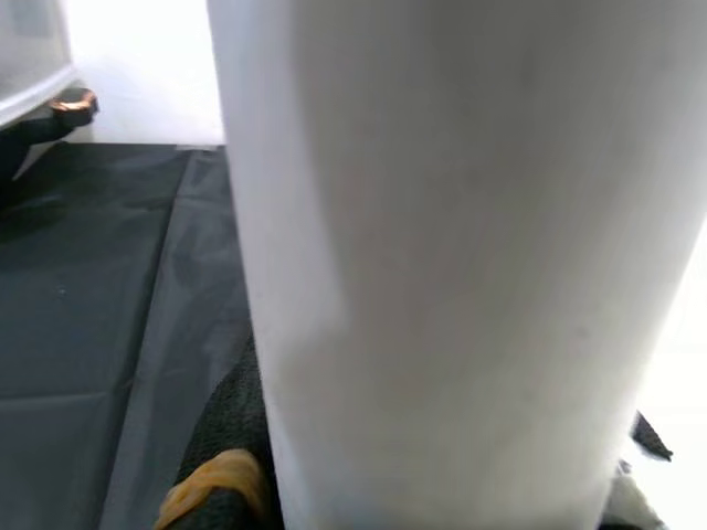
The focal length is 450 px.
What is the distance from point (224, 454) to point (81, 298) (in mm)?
289

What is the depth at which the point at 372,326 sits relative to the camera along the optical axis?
0.05 m

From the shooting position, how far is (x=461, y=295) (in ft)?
0.15

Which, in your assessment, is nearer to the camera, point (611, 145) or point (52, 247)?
point (611, 145)

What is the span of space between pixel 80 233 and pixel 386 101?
1.276 ft

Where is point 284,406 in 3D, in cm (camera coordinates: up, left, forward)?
(-2.0, 1.0, 6.1)

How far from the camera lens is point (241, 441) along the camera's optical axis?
0.07 metres

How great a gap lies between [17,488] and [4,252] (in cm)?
20.5

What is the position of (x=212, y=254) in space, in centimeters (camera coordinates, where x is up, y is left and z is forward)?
(0.4, 11.0, 34.4)

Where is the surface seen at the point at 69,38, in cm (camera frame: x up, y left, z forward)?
(23.9, 30.7, 47.7)

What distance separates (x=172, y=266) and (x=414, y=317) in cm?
31.4

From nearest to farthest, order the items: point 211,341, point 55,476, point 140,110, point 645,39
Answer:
1. point 645,39
2. point 55,476
3. point 211,341
4. point 140,110

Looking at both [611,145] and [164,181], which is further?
[164,181]

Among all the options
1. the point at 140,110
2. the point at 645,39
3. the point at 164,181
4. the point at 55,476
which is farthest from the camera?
the point at 140,110

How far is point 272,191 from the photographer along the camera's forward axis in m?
0.05

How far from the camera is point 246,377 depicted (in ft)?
0.24

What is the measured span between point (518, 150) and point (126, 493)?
0.755 ft

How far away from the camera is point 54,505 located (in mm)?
196

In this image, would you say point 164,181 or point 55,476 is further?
point 164,181

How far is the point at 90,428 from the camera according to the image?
22.6 cm

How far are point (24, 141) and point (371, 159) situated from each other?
1.638 feet

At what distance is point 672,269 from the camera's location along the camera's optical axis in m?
0.05

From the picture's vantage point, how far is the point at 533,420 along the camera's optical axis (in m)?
0.05
